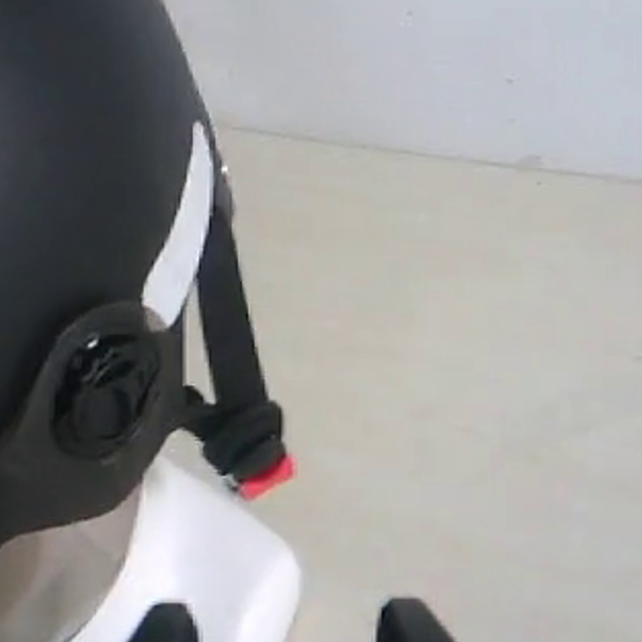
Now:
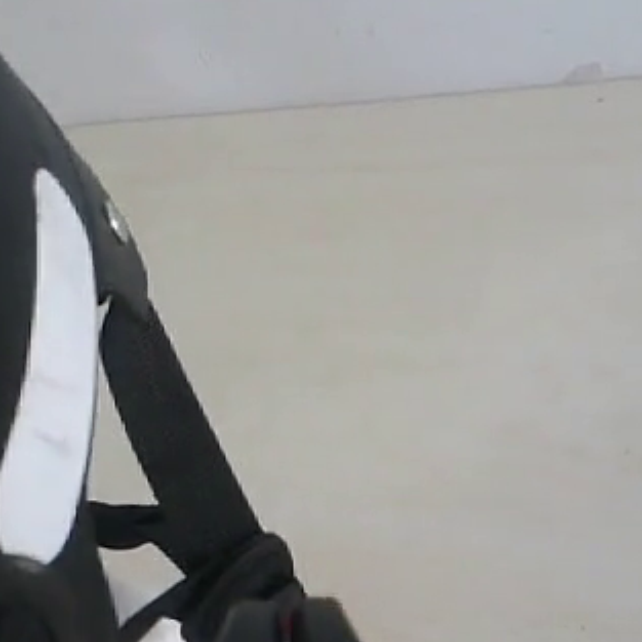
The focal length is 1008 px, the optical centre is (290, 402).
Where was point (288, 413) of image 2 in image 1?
hidden
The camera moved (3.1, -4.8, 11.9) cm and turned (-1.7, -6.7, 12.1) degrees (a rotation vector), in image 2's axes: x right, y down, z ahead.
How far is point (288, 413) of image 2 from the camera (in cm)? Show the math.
Same point in image 1: hidden, so can't triangulate
Estimated depth ≈ 53.8 cm
